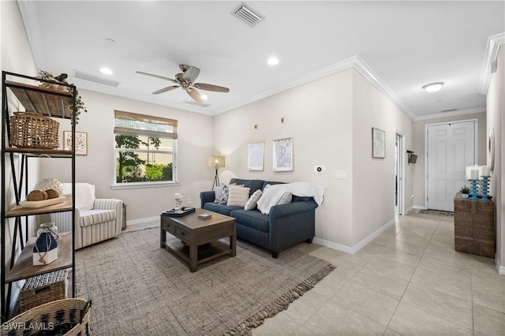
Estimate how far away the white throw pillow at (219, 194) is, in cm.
428.3
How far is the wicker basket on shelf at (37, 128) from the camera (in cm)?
144.8
